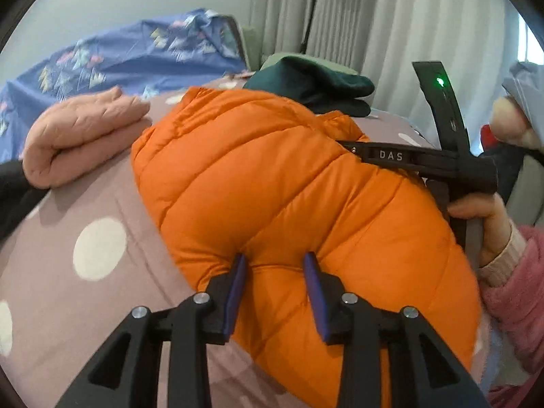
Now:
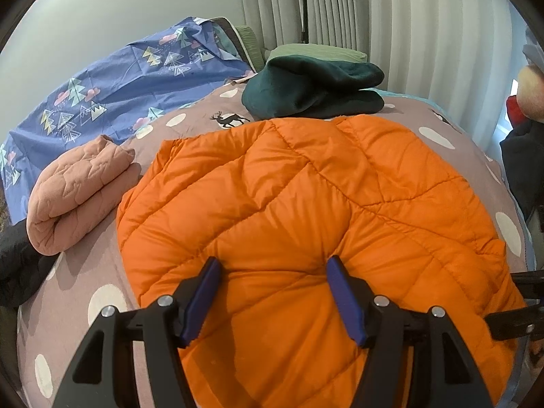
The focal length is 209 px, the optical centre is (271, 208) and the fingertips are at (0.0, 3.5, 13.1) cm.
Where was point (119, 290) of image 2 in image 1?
[118, 222]
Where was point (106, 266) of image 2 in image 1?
[105, 201]
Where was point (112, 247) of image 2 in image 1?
[114, 183]
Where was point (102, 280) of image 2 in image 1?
[98, 214]
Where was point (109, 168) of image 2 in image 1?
[124, 114]
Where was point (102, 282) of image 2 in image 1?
[97, 216]
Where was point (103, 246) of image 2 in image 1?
[103, 185]
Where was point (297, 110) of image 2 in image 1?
[301, 102]
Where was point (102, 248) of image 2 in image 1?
[101, 186]
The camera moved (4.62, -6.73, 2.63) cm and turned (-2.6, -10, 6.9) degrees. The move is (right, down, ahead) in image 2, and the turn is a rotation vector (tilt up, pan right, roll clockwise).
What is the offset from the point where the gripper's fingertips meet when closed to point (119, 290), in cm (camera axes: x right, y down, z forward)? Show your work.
Match in image 1: (118, 222)
Lens distortion: too large to triangulate
Depth ≈ 17.6 cm
Right of the camera ≈ -17.3 cm
Down from the camera ≈ 9.3 cm
From the fingertips = (right, down, depth) - fingertips = (-17.3, 9.3, 17.6) - (0.0, 3.5, 13.1) = (-17.3, 5.8, 4.5) cm
Is that point where the fingertips would close? no
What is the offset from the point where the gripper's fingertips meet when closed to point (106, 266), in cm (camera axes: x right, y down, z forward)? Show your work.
Match in image 1: (105, 201)
Lens distortion: too large to triangulate
Depth ≈ 19.4 cm
Right of the camera ≈ -20.7 cm
Down from the camera ≈ 7.3 cm
From the fingertips = (right, down, depth) - fingertips = (-20.7, 7.3, 19.4) - (0.0, 3.5, 13.1) = (-20.7, 3.8, 6.3) cm
Is that point where the fingertips would close? no
